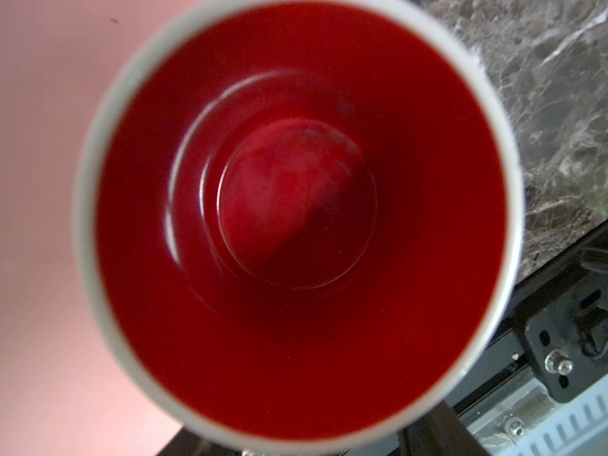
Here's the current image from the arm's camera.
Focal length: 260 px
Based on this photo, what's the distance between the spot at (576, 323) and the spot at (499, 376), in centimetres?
Approx. 5.4 cm.
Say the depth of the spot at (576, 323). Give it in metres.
Approx. 0.142 m.
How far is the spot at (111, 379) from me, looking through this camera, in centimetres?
Approx. 13.5 cm.
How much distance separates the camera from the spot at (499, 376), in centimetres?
Approx. 15.8 cm.
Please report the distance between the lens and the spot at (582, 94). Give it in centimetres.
Approx. 13.2 cm.
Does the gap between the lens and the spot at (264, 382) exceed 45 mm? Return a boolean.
True
